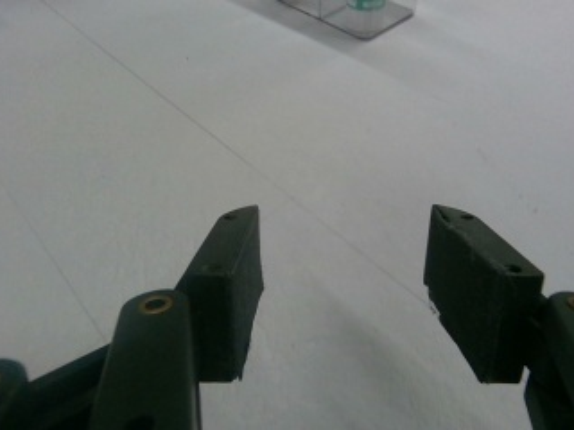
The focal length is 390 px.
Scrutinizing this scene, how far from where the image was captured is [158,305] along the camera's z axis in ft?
0.230

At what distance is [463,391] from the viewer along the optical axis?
0.125 meters

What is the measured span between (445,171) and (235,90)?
0.127 meters

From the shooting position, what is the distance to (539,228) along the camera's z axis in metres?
0.161

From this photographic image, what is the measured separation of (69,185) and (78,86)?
8.4 cm

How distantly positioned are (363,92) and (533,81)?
102 millimetres

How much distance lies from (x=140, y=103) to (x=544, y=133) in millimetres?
222

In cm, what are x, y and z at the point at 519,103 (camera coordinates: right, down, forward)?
(13.1, -6.3, 21.1)

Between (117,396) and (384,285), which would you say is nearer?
(117,396)

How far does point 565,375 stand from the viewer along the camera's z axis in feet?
0.185

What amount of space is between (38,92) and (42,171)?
73 millimetres

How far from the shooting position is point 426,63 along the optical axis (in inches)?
9.36

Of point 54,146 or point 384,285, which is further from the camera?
point 54,146

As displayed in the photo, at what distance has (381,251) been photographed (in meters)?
0.159

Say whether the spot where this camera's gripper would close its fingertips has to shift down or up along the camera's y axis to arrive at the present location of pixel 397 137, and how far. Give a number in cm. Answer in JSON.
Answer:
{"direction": "up", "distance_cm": 4.9}

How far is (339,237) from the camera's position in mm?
164

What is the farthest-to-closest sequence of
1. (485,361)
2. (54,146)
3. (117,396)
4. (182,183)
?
(54,146), (182,183), (485,361), (117,396)

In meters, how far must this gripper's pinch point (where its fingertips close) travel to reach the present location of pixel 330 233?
0.054

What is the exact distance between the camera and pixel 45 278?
0.161 metres

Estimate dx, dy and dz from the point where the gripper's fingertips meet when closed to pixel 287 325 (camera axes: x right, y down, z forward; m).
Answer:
(-0.015, 0.032, 0.031)

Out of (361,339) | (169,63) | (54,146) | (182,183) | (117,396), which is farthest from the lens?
(169,63)

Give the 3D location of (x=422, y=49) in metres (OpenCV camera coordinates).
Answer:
(0.088, -0.108, 0.248)

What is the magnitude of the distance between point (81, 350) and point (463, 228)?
134 mm

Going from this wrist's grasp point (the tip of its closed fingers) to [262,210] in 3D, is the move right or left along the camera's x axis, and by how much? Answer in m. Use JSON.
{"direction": "left", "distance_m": 0.026}

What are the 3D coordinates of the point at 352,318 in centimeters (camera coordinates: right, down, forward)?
(2.4, 3.8, 14.3)

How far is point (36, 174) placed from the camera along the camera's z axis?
0.198 meters
